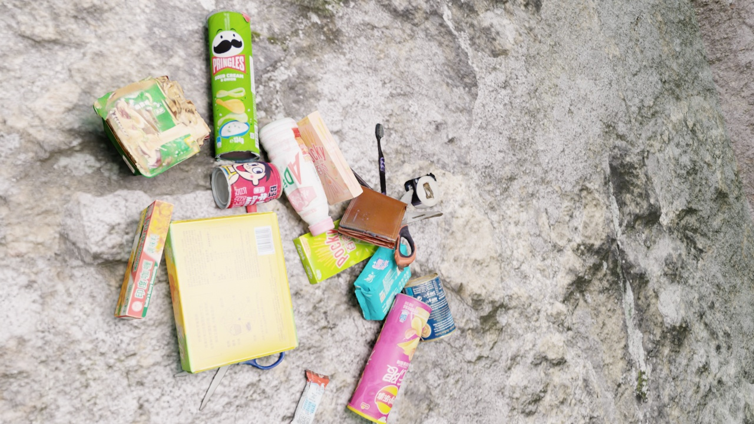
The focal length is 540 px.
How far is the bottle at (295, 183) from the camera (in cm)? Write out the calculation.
Edge pixels: (273, 121), (322, 232)
Real span across the view ~ 20.2 cm
Span in the image = sqrt((322 - 273)**2 + (232 - 121)**2) = 121 px
Depth = focal length * real span / span in the image = 540 * 20.2 / 121 = 90.1 cm
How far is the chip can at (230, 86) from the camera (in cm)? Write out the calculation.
Edge pixels: (228, 10), (238, 161)
Real span across the view ~ 24.1 cm
Span in the image = sqrt((238 - 228)**2 + (161 - 10)**2) = 151 px
Depth = focal length * real span / span in the image = 540 * 24.1 / 151 = 86.2 cm
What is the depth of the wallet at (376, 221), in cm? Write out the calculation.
Edge pixels: (346, 209), (401, 227)
Real span across the view ~ 10.1 cm
Span in the image = sqrt((401 - 346)**2 + (227 - 209)**2) = 58 px
Depth = focal length * real span / span in the image = 540 * 10.1 / 58 = 94.0 cm
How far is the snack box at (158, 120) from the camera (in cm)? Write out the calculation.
Edge pixels: (127, 84), (176, 165)
Real span across the view ~ 13.0 cm
Span in the image = sqrt((176 - 127)**2 + (165 - 84)**2) = 95 px
Depth = focal length * real span / span in the image = 540 * 13.0 / 95 = 73.9 cm
